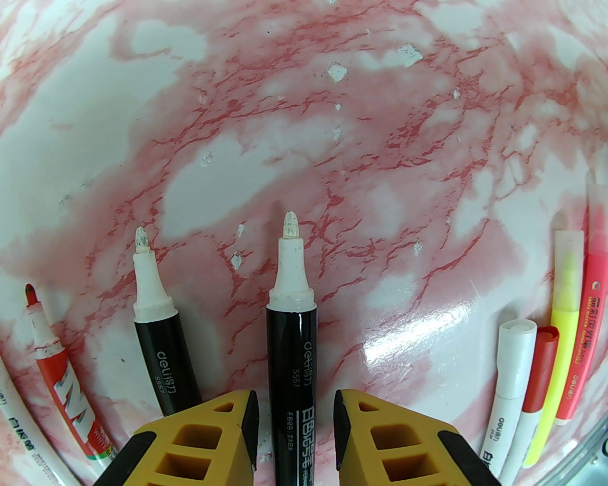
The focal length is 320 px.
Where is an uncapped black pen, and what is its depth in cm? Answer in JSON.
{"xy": [291, 332], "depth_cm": 8.5}
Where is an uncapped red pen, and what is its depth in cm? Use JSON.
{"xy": [56, 369], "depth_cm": 8.3}
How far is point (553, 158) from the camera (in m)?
0.104
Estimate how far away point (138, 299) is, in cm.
8.6
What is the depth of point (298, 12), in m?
0.093
